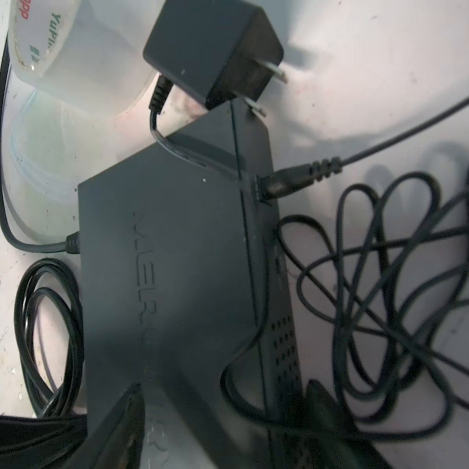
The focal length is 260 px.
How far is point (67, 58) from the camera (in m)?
0.125
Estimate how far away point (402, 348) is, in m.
0.081
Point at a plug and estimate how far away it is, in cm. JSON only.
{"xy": [214, 47], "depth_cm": 9.3}
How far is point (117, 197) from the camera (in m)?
0.111
